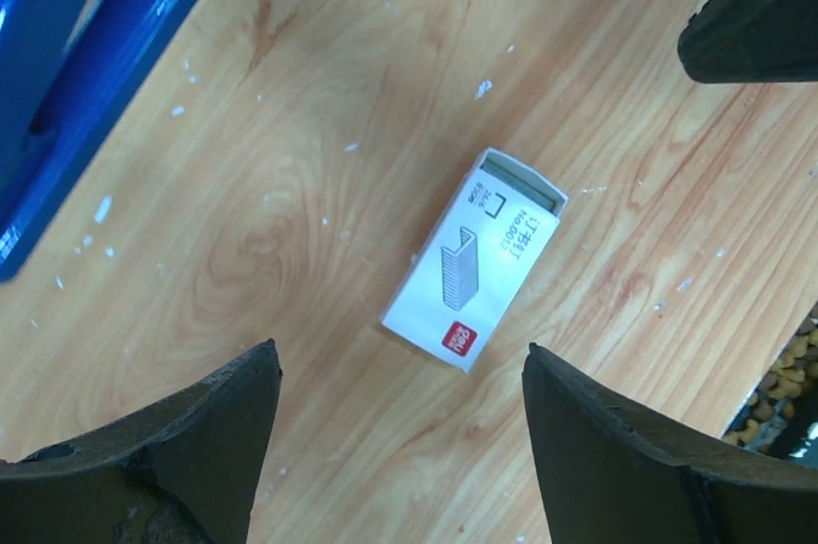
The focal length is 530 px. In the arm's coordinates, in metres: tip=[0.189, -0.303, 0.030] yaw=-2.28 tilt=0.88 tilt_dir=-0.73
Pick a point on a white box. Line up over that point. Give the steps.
White box: at (474, 260)
Spot straight below the gripper: (399, 348)
Error right in the image ≈ 0.021 m
Error up in the image ≈ 0.027 m
Image right, in the arm's axes = (cos(yaw), sin(yaw)) = (cos(-2.28), sin(-2.28)) = (-0.651, -0.759)
Image up, in the arm's axes = (-sin(yaw), cos(yaw)) = (0.759, -0.651)
Move = error right · image right + error up · image up = 0.021 · (-0.651, -0.759) + 0.027 · (0.759, -0.651) = (0.007, -0.034) m
Goal = tip + move = (0.189, -0.303) + (0.007, -0.034) = (0.196, -0.337) m
Distance to move = √(0.007² + (-0.034)²) = 0.035 m
Lined up already (within 0.02 m)? 0.035 ≥ 0.02, so no
